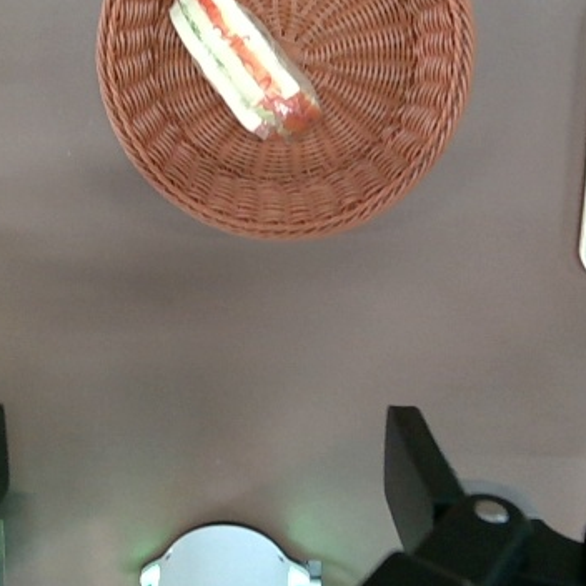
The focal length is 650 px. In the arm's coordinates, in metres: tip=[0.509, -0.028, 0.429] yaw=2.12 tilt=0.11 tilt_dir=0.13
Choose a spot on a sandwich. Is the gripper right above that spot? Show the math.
Sandwich: pixel (245, 59)
Where the gripper would land: (253, 143)
Offset right in the picture ≈ -0.002 m
Offset up in the picture ≈ 0.075 m
Picture right, in the arm's axes = (cos(yaw), sin(yaw)) = (cos(2.12), sin(2.12)) = (-0.522, 0.853)
Picture up, in the arm's axes = (-sin(yaw), cos(yaw)) = (-0.853, -0.522)
Move = offset right × picture right + offset up × picture up = -0.002 × (-0.522, 0.853) + 0.075 × (-0.853, -0.522) = (-0.063, -0.041) m
Goal = tip + move = (0.509, -0.028) + (-0.063, -0.041) = (0.446, -0.069) m
Length of the move = √((-0.063)² + (-0.041)²) = 0.075 m
Lined up (within 0.02 m)? 0.075 ≥ 0.02, so no
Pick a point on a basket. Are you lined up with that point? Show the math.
Basket: pixel (378, 134)
Where the gripper would land: (253, 143)
Offset right in the picture ≈ 0.109 m
Offset up in the picture ≈ 0.007 m
Picture right, in the arm's axes = (cos(yaw), sin(yaw)) = (cos(2.12), sin(2.12)) = (-0.522, 0.853)
Picture up, in the arm's axes = (-sin(yaw), cos(yaw)) = (-0.853, -0.522)
Move = offset right × picture right + offset up × picture up = 0.109 × (-0.522, 0.853) + 0.007 × (-0.853, -0.522) = (-0.063, 0.089) m
Goal = tip + move = (0.509, -0.028) + (-0.063, 0.089) = (0.446, 0.061) m
Length of the move = √((-0.063)² + 0.089²) = 0.109 m
Lined up (within 0.02 m)? 0.109 ≥ 0.02, so no
